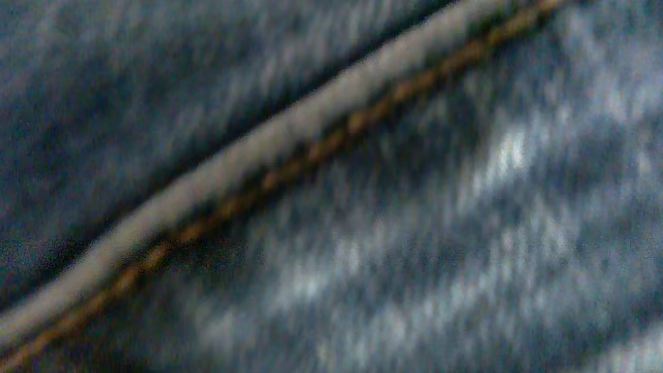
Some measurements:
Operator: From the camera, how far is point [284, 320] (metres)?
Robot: 0.085
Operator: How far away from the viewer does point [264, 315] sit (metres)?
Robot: 0.084
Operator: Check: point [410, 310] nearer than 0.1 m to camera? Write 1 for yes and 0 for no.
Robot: 1
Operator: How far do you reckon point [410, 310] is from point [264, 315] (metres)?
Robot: 0.037
